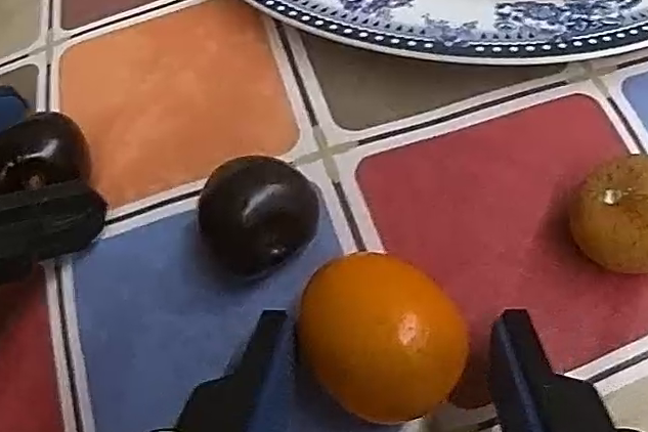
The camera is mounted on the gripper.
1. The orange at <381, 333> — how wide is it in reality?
~3.3 cm.
